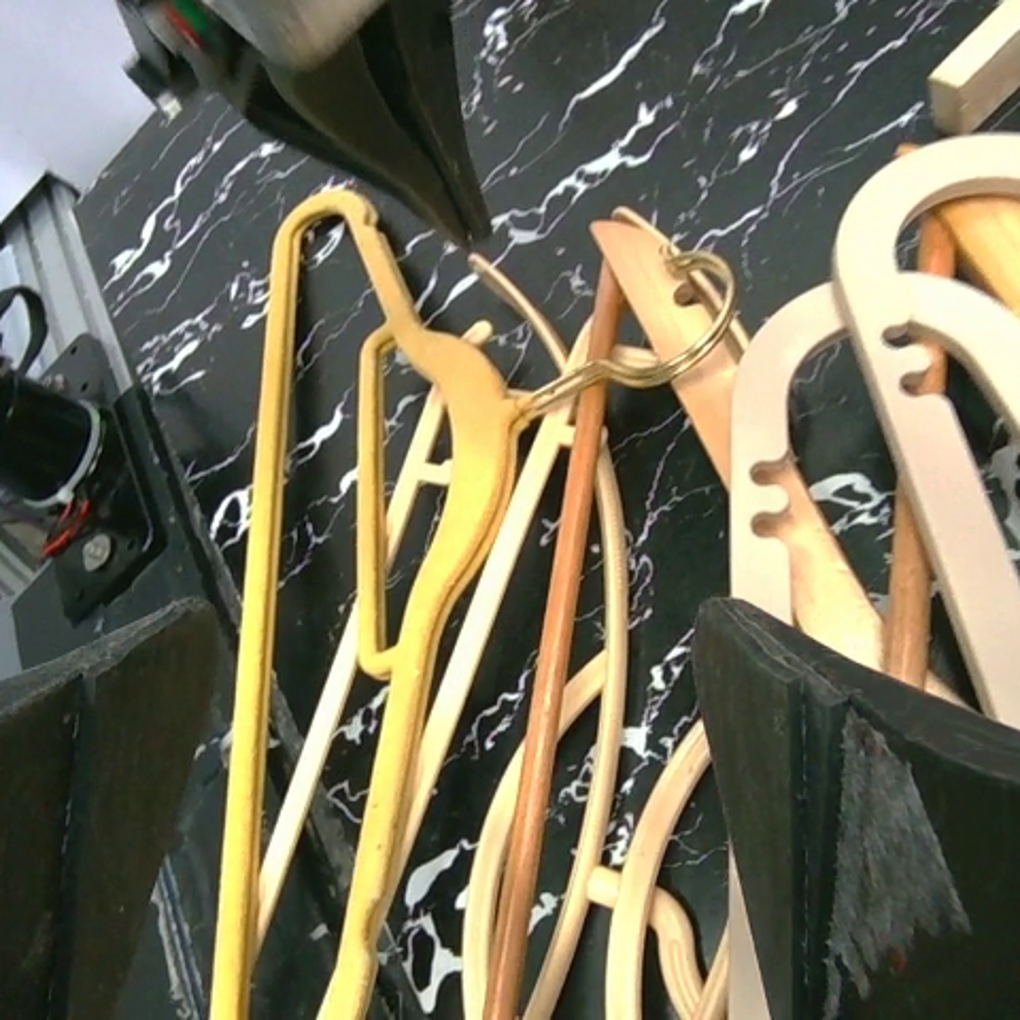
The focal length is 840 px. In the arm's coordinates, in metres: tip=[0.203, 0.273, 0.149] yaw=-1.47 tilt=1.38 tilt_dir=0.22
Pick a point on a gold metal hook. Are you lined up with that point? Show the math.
Gold metal hook: at (619, 370)
Where the gripper would land if it went straight down: (680, 737)
Error right in the image ~ 0.001 m
Error up in the image ~ 0.115 m
Image right, in the arm's axes = (cos(yaw), sin(yaw)) = (cos(-1.47), sin(-1.47)) = (0.101, -0.995)
Image up, in the arm's axes = (-sin(yaw), cos(yaw)) = (0.995, 0.101)
Move = error right * image right + error up * image up = 0.001 * (0.101, -0.995) + 0.115 * (0.995, 0.101) = (0.115, 0.011) m
Goal = tip + move = (0.203, 0.273) + (0.115, 0.011) = (0.318, 0.284) m
Distance to move = sqrt(0.115**2 + 0.011**2) = 0.116 m
Lined up (within 0.02 m)? 0.116 >= 0.02, so no
